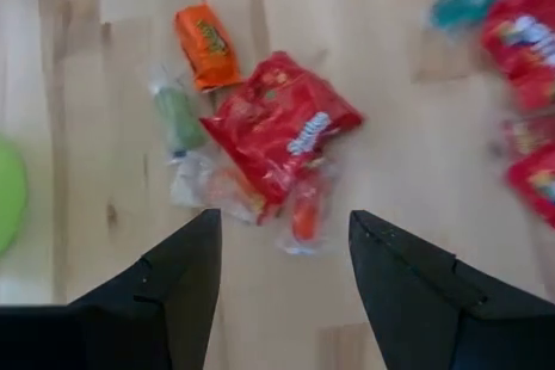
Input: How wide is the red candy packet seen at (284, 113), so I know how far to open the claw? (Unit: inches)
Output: 3.0 inches
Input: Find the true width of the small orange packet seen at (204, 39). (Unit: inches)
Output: 1.3 inches
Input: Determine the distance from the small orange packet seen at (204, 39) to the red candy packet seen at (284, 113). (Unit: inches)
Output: 3.1 inches
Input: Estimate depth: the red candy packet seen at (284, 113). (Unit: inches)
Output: 9.5 inches
